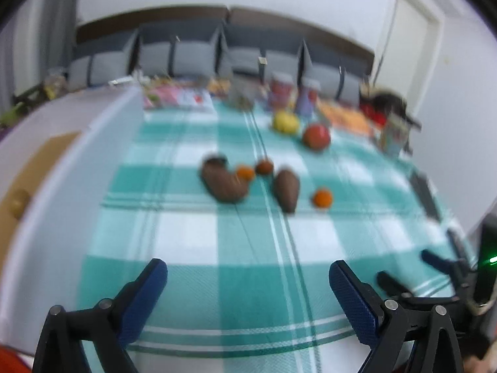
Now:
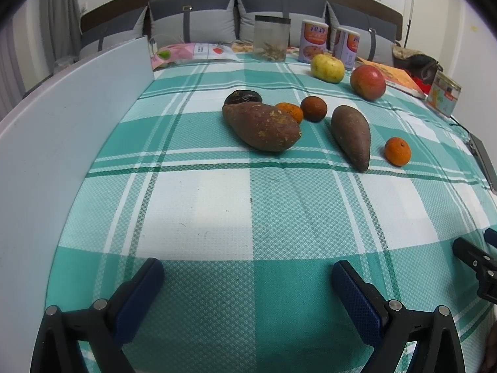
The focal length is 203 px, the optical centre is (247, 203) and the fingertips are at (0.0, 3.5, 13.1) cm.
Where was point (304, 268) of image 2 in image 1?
[246, 271]
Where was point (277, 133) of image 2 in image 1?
[233, 191]
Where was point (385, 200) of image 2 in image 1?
[304, 233]
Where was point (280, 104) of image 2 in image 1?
[238, 170]
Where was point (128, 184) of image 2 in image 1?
[137, 216]
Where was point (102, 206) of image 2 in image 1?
[120, 230]
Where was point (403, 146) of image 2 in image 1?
[327, 195]
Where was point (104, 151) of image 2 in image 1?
[112, 186]
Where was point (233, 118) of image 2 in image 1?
[207, 177]
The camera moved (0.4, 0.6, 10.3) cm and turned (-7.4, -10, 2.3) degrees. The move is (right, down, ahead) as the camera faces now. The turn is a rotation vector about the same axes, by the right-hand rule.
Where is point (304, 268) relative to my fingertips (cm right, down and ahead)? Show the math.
Same point in image 1: (246, 271)
Lens distortion: small
With the camera's turn undone = (246, 271) rotated by (7.4, 10, -2.3) degrees = (283, 243)
Shift in y = 243 - 268 = -25 px
Pixels from centre = 243 - 203 = 40 px
Depth = (focal length · move down - pixels from centre · move ahead) / shift = (203 · 0.6 - 40 · 10.3) / (-25) = (121.8 - 412) / (-25) = -290.2 / (-25) = 11.6 cm
Right of the camera ≈ 3.5 cm
Down from the camera ≈ 4.0 cm
From the fingertips = (right, down, depth) - fingertips = (3.5, 4.0, 11.6) - (0.0, 3.5, 13.1) = (3.5, 0.5, -1.5) cm
Between the fingers? maybe
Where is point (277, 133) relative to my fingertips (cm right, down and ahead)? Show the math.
Same point in image 1: (233, 191)
Lens distortion: too large to triangulate
Depth ≈ 14.7 cm
Right of the camera ≈ 2.3 cm
Down from the camera ≈ -5.3 cm
From the fingertips = (right, down, depth) - fingertips = (2.3, -5.3, 14.7) - (0.0, 3.5, 13.1) = (2.3, -8.8, 1.6) cm
Between the fingers? no
